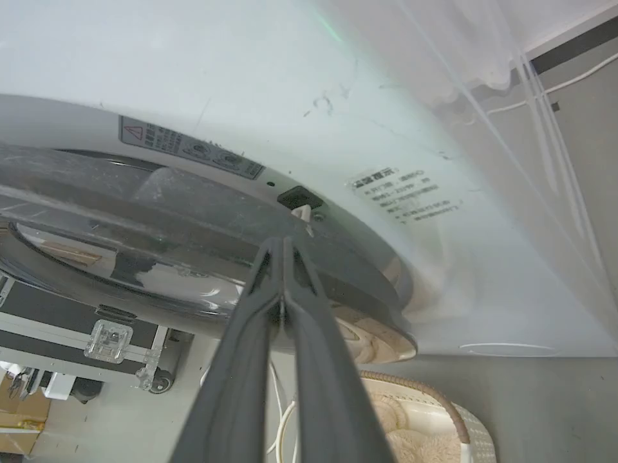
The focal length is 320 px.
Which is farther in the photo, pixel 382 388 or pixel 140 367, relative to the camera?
pixel 140 367

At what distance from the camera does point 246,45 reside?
9.3 cm

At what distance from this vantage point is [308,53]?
0.304ft

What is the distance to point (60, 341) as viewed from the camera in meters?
0.834

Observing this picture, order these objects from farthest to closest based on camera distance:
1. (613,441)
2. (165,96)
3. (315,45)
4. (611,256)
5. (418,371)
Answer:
(418,371)
(611,256)
(613,441)
(165,96)
(315,45)

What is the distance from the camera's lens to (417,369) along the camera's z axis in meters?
0.602

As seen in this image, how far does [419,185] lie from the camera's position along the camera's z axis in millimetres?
131

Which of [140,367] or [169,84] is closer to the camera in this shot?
[169,84]

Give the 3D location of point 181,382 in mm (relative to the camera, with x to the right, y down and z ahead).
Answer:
(-490, 587, 1177)

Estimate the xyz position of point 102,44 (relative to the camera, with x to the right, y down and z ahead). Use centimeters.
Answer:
(-6.9, -6.3, 9.7)

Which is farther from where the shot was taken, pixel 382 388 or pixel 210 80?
pixel 382 388

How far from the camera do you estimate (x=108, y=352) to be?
0.924 metres

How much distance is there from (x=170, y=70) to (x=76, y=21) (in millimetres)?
32

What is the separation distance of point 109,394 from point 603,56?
7.346 ft

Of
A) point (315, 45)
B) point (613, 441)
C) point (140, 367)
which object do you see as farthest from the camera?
point (140, 367)

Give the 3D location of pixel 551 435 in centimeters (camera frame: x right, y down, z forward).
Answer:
(32.4, 27.3, 44.1)

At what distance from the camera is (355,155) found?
12.2 centimetres

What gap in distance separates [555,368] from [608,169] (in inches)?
12.75

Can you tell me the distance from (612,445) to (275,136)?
557 mm

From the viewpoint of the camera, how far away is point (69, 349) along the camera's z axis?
2.797 feet

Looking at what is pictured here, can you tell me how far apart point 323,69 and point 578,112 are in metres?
0.712

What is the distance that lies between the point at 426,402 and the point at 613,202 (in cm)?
41.4

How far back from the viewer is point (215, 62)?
9.9 cm
